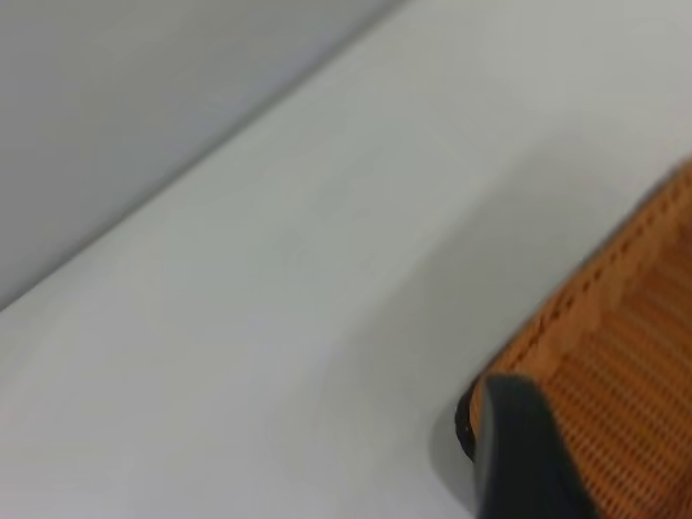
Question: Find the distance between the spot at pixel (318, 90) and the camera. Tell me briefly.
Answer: In this image, the depth of the spot at pixel (318, 90) is roughly 76.0 centimetres.

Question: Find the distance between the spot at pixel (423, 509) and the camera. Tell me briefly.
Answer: In this image, the depth of the spot at pixel (423, 509) is roughly 62.3 centimetres.

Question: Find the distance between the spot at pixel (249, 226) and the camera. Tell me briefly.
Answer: In this image, the depth of the spot at pixel (249, 226) is roughly 70.8 centimetres.

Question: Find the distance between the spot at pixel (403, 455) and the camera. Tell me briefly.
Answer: In this image, the depth of the spot at pixel (403, 455) is roughly 63.6 centimetres.

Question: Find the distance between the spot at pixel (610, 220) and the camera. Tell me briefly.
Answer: In this image, the depth of the spot at pixel (610, 220) is roughly 71.0 centimetres.

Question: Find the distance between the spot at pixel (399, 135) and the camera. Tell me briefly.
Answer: In this image, the depth of the spot at pixel (399, 135) is roughly 74.2 centimetres.

